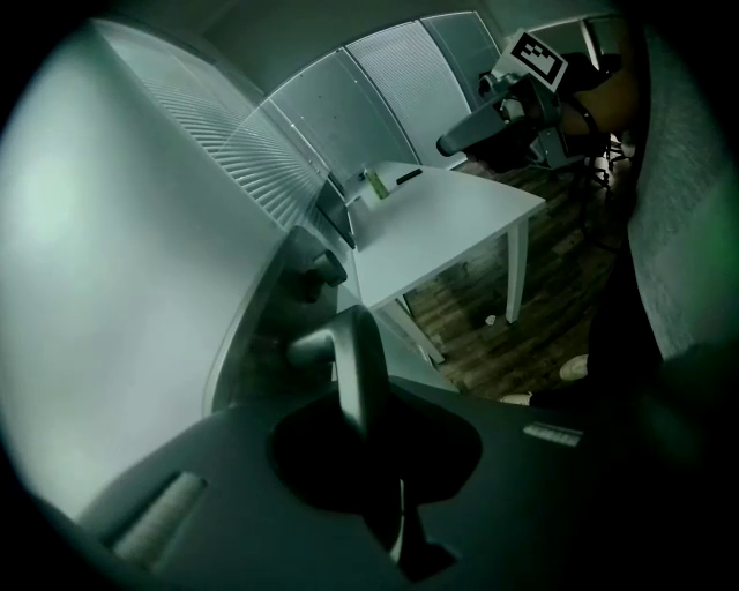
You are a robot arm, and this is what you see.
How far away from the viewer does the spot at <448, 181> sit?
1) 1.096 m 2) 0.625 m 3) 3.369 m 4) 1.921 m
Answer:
2
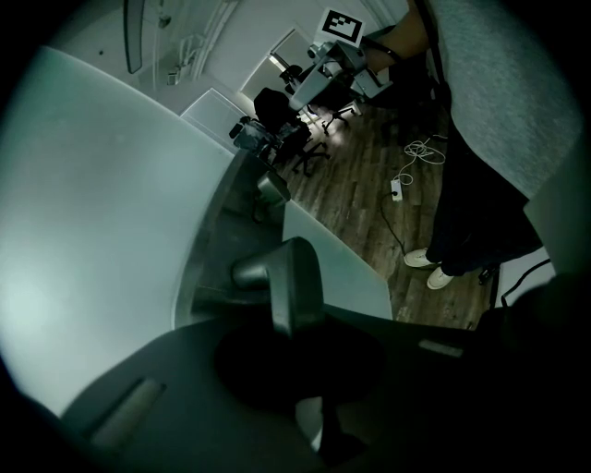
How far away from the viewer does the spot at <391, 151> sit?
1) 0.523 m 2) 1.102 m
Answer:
2
